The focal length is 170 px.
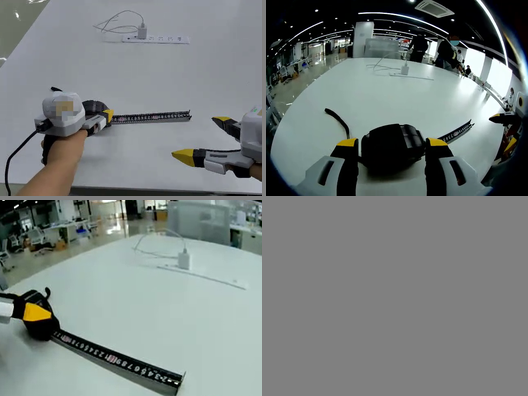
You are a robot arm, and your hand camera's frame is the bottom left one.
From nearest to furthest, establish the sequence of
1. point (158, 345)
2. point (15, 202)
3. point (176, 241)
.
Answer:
point (158, 345), point (176, 241), point (15, 202)

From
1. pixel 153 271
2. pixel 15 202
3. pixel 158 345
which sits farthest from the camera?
pixel 15 202

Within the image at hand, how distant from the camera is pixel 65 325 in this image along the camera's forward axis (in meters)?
0.324

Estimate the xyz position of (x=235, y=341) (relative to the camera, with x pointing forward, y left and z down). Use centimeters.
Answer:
(26.5, -19.0, 7.1)

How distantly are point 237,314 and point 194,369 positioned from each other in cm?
19.4

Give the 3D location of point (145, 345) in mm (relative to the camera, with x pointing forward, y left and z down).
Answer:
(271, -25, 76)

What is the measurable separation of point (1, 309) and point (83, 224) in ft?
16.539

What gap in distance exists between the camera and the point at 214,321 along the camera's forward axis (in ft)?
1.036

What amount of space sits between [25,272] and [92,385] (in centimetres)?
342.0

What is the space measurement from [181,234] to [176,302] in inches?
36.33

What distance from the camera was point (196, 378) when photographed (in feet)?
0.686

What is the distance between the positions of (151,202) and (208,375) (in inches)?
231.26

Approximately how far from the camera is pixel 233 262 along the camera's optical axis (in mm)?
647

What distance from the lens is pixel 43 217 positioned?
15.595 ft

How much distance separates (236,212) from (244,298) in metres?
5.311

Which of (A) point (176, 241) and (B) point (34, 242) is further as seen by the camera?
(B) point (34, 242)

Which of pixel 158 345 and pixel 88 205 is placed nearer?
pixel 158 345

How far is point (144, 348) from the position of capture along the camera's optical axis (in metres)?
0.266

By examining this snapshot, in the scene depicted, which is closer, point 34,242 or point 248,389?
point 248,389

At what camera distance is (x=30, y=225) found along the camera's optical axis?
4.487 metres

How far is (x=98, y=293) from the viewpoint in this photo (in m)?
0.432

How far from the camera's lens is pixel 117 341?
11.14 inches

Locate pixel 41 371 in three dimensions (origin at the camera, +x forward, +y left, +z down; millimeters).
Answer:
(224, 136, 113)
